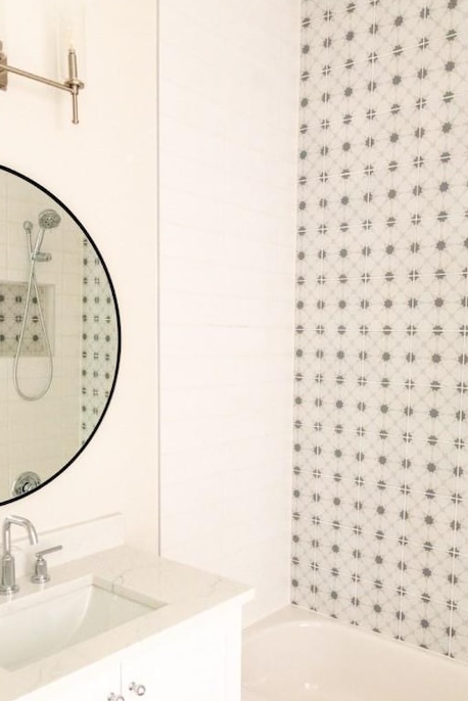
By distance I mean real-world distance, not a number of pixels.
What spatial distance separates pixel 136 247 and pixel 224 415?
2.26 feet

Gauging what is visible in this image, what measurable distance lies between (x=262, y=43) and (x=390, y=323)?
3.68 feet

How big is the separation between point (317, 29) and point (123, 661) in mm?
2365

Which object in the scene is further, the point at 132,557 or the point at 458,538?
the point at 458,538

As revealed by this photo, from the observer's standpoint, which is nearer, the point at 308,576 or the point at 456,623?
the point at 456,623

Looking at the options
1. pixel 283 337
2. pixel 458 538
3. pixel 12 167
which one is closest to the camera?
pixel 12 167

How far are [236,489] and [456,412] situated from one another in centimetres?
83

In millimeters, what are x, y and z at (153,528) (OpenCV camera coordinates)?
(-258, 573, 2167)

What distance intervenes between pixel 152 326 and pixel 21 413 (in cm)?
53

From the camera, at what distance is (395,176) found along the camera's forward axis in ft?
8.14

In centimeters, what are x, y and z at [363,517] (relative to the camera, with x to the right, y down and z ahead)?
(49, 64, 257)

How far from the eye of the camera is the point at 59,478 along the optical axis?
1893mm

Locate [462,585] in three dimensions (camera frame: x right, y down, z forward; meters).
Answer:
(0.79, 0.81, 2.30)

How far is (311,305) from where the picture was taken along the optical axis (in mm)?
2740

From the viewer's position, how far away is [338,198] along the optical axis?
8.69ft

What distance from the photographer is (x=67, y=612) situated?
1680 millimetres

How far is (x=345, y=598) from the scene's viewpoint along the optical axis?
2.62 m

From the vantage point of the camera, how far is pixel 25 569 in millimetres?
1751

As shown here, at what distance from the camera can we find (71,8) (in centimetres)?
191

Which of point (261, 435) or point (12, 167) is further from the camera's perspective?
point (261, 435)

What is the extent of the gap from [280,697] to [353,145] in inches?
81.7

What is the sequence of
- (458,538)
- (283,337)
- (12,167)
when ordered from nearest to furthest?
(12,167)
(458,538)
(283,337)

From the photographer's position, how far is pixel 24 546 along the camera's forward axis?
176 centimetres
